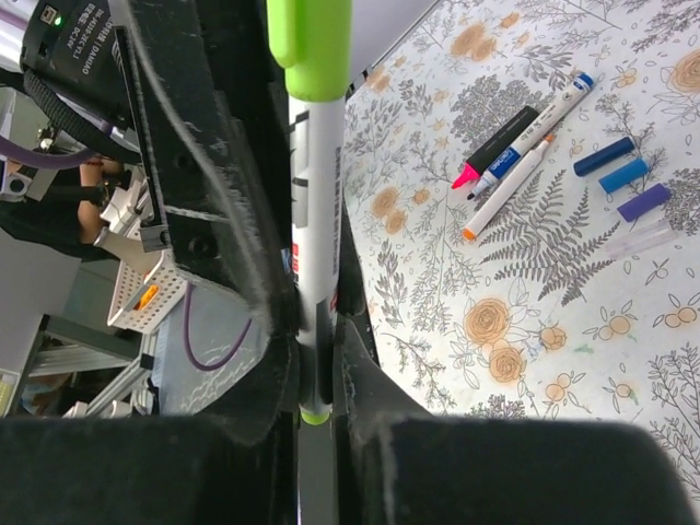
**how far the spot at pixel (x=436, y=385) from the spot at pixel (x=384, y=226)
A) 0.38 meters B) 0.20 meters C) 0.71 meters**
B

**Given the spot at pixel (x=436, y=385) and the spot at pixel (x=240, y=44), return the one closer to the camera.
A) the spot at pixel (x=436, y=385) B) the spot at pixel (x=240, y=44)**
B

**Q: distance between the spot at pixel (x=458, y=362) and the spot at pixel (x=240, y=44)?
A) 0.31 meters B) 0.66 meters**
A

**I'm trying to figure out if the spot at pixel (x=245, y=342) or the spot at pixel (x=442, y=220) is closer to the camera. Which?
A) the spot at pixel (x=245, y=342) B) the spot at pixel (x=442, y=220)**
B

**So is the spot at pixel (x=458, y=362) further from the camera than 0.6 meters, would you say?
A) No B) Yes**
A

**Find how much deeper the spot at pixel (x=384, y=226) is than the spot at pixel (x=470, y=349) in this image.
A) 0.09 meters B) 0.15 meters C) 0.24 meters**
B

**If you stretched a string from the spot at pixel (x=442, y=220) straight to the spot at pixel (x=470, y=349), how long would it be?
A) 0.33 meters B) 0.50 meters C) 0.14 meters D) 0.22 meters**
C

